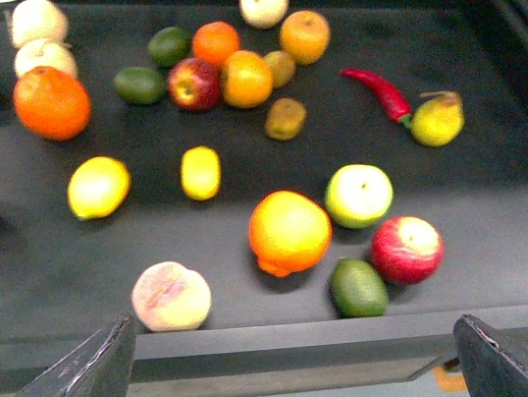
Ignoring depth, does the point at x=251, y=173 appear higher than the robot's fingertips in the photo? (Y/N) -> Y
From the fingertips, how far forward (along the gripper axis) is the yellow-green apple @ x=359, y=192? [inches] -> ~14.4 inches
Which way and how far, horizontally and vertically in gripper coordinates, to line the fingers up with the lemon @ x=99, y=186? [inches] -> left 8.0 inches and down 4.3 inches
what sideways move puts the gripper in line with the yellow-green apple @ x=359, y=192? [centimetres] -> right 11.1 centimetres
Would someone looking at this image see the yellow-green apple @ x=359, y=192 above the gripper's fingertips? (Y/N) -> Y
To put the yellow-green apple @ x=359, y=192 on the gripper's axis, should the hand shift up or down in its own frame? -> down
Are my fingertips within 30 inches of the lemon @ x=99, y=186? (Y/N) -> Y
